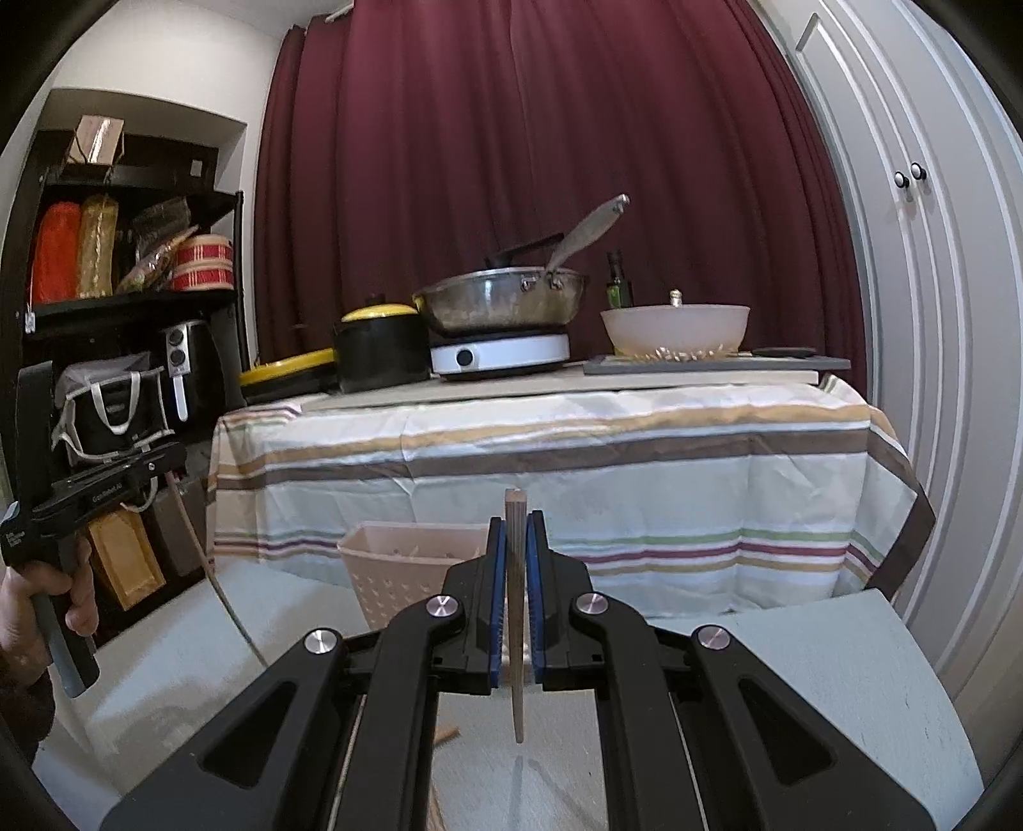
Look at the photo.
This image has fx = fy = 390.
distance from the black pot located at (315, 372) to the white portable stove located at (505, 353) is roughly 47.9 cm
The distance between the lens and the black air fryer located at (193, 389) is 79.7 cm.
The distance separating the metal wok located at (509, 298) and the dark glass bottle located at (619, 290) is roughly 33.5 cm.
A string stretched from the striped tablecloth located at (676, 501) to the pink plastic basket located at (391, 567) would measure 32.3 cm.
